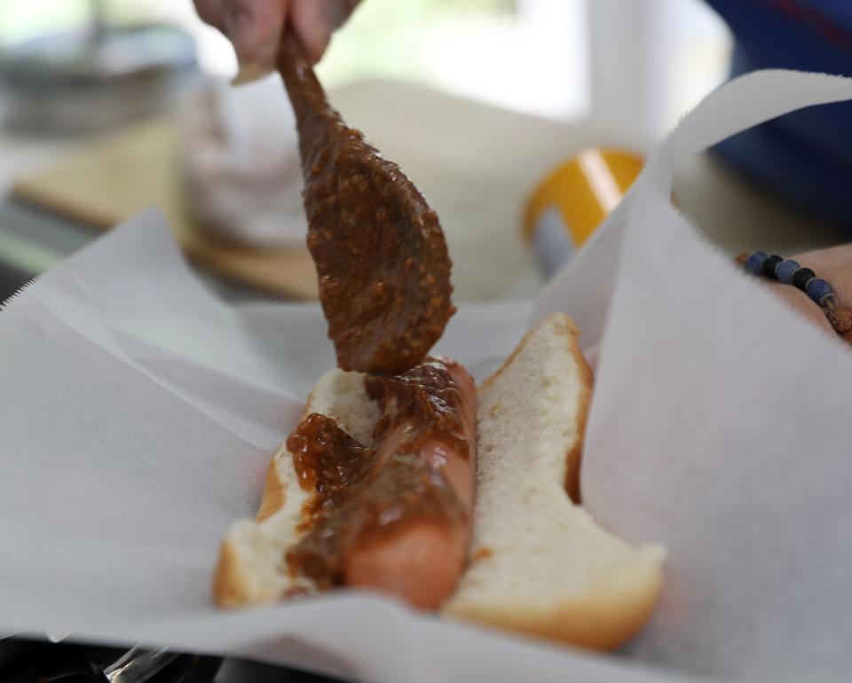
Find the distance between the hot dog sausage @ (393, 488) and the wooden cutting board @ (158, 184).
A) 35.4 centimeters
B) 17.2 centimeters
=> A) 35.4 centimeters
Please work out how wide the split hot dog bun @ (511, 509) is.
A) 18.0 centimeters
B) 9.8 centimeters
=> B) 9.8 centimeters
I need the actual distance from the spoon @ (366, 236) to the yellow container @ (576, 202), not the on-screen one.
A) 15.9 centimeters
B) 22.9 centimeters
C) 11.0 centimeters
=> A) 15.9 centimeters
